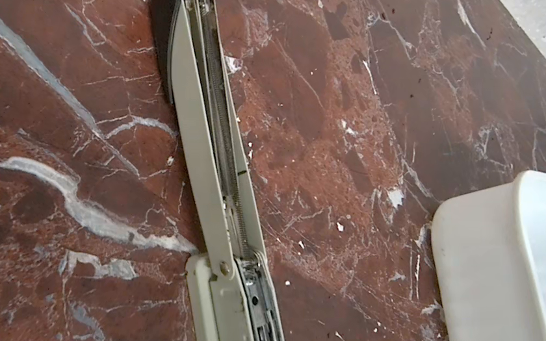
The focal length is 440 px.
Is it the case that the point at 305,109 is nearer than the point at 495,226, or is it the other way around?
the point at 305,109

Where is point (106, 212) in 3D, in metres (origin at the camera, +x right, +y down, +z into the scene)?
(-0.074, 0.018, 0.185)

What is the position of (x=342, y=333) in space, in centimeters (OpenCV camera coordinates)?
(3.7, 9.2, 29.2)

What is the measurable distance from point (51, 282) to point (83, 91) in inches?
3.22

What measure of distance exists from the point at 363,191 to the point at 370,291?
0.064 m

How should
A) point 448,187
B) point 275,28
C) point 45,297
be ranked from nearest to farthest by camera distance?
point 45,297
point 275,28
point 448,187

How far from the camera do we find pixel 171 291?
0.203 meters

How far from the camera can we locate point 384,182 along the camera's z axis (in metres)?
0.367

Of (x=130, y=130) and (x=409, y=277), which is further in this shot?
(x=409, y=277)

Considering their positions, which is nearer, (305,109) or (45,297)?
(45,297)

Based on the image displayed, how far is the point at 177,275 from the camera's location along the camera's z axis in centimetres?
20.8

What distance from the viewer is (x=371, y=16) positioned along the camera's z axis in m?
0.412

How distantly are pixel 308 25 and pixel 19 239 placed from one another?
253 mm

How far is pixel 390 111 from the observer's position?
39.9cm

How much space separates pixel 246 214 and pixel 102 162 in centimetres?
7.3

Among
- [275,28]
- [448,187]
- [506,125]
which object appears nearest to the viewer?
[275,28]

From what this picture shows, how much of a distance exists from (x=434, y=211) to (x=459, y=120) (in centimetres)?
12.0

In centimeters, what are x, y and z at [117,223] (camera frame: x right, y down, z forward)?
(-7.0, 2.3, 18.8)

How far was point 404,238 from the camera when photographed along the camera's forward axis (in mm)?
371

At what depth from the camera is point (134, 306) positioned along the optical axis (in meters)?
0.187

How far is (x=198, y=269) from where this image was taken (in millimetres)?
209

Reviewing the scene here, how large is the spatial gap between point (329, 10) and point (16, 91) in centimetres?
26.4

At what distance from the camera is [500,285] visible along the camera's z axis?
347mm
